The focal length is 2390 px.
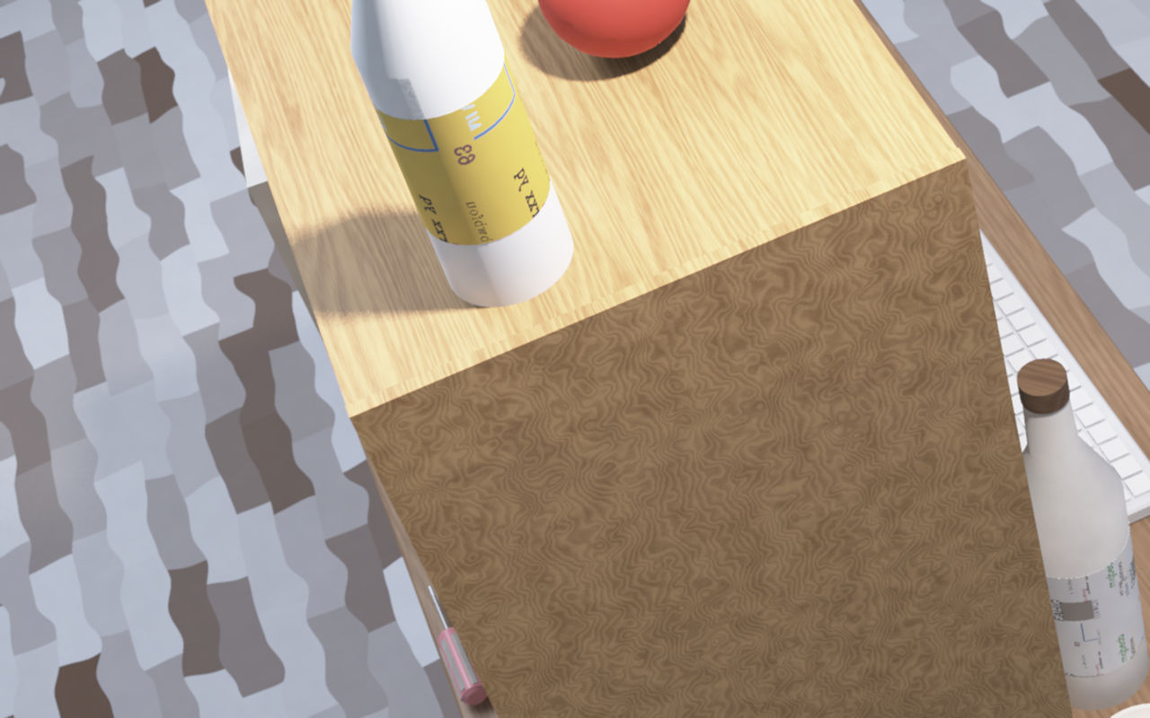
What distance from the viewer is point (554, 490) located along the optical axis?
1.117 meters

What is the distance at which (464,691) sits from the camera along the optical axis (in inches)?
68.57

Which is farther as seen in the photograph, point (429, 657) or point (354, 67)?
point (429, 657)

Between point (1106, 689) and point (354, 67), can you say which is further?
point (1106, 689)

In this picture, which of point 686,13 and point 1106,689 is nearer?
point 686,13

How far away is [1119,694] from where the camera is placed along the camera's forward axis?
5.275 feet

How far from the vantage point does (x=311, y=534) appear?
3.189 metres

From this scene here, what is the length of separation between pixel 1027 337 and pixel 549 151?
2.597ft

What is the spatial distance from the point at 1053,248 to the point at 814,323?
2165mm

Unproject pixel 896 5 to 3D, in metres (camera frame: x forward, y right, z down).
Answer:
(3.609, 0.485, -0.534)

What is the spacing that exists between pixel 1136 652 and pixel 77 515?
2035mm

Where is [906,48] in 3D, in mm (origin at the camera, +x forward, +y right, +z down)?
(3538, 492, -461)

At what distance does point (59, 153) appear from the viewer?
3.900 m

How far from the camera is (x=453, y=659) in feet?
5.782

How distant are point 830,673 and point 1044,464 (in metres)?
0.266

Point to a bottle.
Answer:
[1082,546]

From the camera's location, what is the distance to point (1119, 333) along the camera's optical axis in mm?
3062

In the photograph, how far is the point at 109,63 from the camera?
13.234 ft
